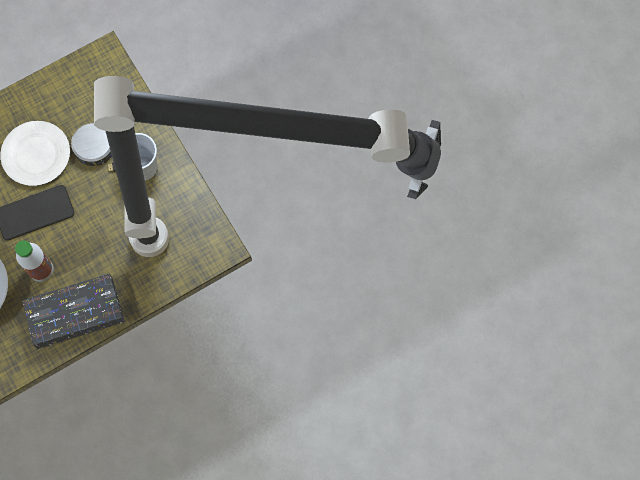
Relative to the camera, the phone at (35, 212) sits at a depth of 2.39 m.
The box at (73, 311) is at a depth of 2.30 m.
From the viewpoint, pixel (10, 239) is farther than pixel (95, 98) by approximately 0.64 m.
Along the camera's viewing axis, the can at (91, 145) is 2.41 m out.
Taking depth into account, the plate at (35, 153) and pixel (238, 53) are 1.14 m apart.
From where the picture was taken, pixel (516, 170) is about 3.35 m away.
